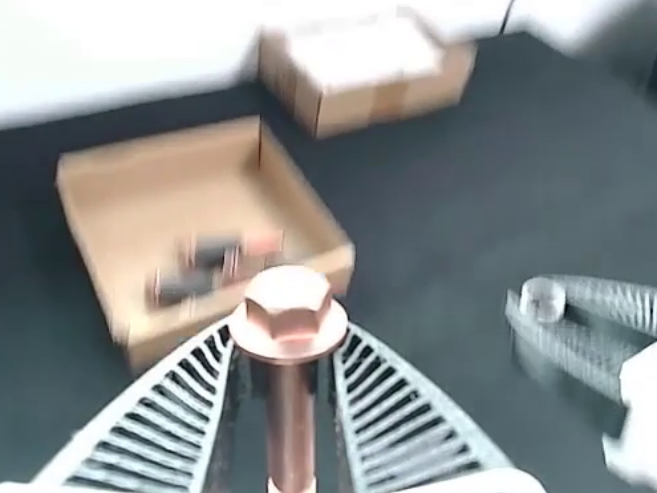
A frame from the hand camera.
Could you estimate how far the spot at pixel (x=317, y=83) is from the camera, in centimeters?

~57.7 cm

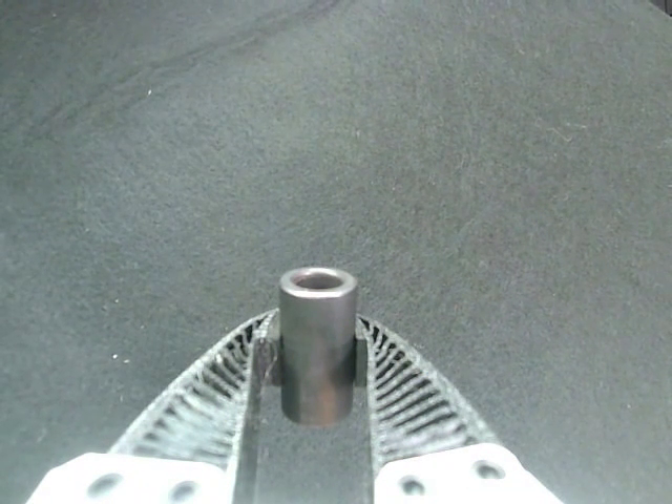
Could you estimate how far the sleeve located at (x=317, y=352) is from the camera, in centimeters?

~11.7 cm

